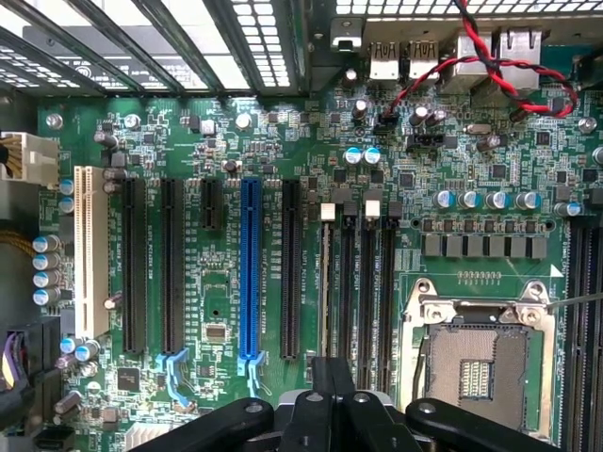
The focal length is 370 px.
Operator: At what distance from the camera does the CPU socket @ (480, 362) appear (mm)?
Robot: 188
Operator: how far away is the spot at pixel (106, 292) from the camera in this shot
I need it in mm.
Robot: 193
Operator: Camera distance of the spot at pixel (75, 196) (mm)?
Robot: 180
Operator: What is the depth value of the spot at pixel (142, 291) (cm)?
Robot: 19.3
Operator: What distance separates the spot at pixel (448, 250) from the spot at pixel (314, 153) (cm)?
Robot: 8.3
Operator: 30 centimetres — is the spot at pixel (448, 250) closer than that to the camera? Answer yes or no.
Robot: yes
